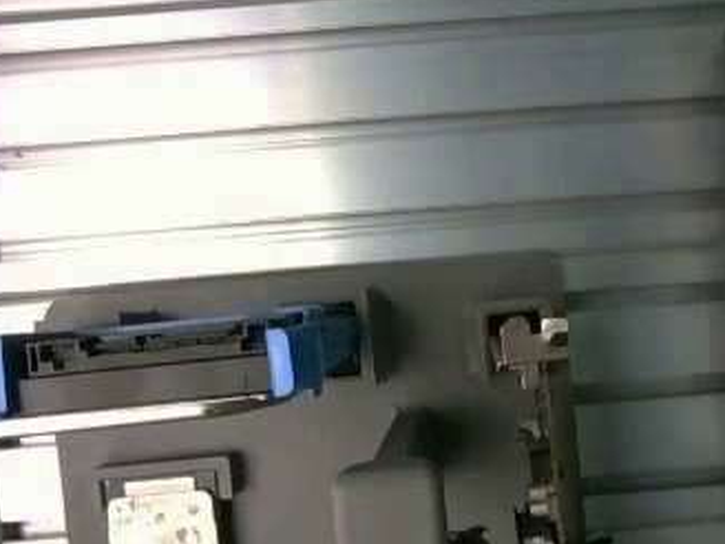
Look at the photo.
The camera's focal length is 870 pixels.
[request] Camera-to-surface at (242, 478) range? Use centimeters. Answer in a sentence.
[reply] In this image, the depth of the surface at (242, 478) is roughly 37.3 cm.
[request] How long would a straight line from the surface at (242, 478) to the surface at (434, 514) be? Use centimeters. Answer in a sentence.
[reply] The surface at (434, 514) lies at a distance from the surface at (242, 478) of about 16.4 cm.
[request] Range to the surface at (434, 514)? Use centimeters. Answer in a sentence.
[reply] The z-distance from the camera to the surface at (434, 514) is 22.6 cm.
[request] How far is the surface at (690, 233) from me, looking through this camera? Use centimeters. Answer in a sentence.
[reply] The distance between the lens and the surface at (690, 233) is 35.9 cm.
[request] i need the depth for the surface at (706, 405)
Use centimeters. Tell me briefly.
[reply] The surface at (706, 405) is at a depth of 35.6 cm.
[request] What distance separates the surface at (7, 189) from the surface at (706, 405)? Use centimeters. Answer in a sentence.
[reply] The estimated distance from the surface at (706, 405) to the surface at (7, 189) is 31.6 cm.
